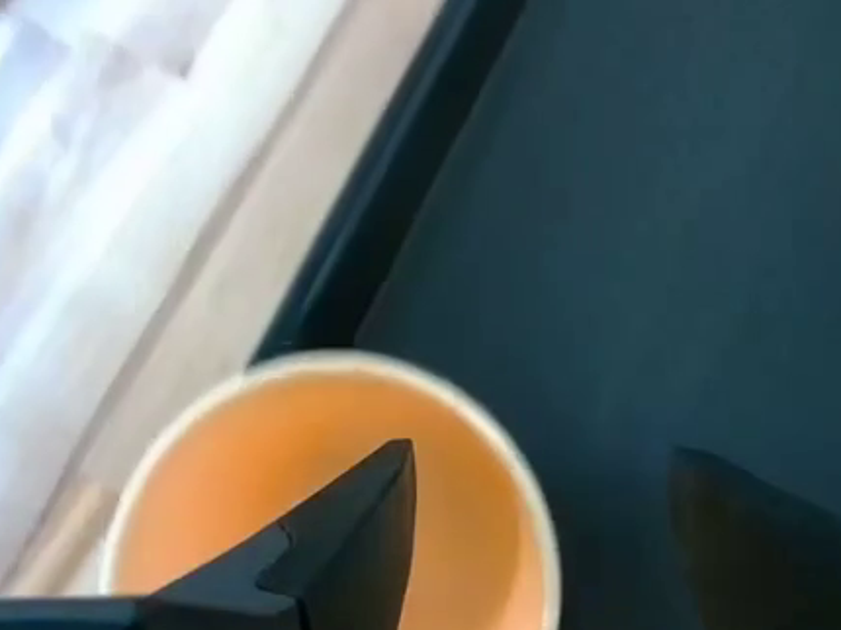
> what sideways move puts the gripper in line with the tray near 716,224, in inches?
Right by 3.1 in
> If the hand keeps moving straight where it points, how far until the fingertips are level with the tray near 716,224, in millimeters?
151 mm
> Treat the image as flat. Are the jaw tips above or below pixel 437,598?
Above
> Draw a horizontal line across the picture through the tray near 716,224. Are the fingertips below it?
Yes
